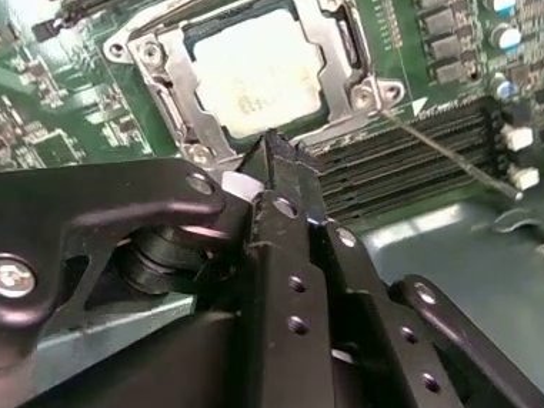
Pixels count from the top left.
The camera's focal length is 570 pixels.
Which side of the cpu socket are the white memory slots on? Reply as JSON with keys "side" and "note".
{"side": "right", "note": "the slots are black, not white; only the end latches are whitish"}
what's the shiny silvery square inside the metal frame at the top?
a CPU in its socket
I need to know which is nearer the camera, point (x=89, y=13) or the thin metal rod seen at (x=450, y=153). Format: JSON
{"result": "point (x=89, y=13)"}
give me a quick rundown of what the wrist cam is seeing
A black gripper fills the lower part of the frame, with its closed tips reaching toward a green circuit board. Near the top there's a processor in a metal socket frame, with a row of dark memory slots to its right. A smooth grey surface shows below the board.
